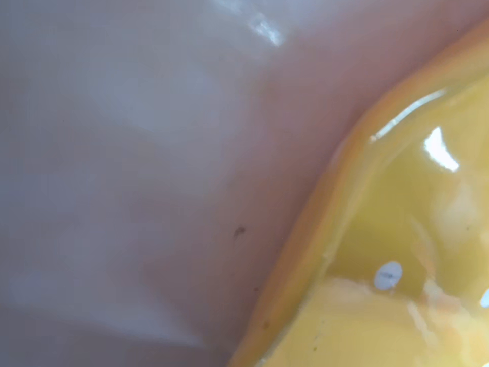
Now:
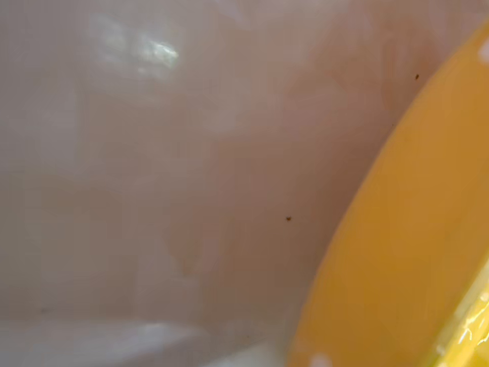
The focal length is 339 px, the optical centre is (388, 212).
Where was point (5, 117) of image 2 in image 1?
[305, 130]
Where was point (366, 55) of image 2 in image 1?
out of view
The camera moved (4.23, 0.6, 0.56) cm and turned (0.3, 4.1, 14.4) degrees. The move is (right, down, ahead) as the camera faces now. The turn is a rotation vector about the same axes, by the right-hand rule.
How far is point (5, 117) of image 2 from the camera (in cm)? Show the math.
Same point in image 1: (305, 130)
Lens distortion: small, but non-square pixels can throw off triangulation
Estimated depth ≈ 5.8 cm
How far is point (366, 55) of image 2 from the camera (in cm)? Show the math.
Same point in image 1: out of view, so can't triangulate
Estimated depth ≈ 10.2 cm
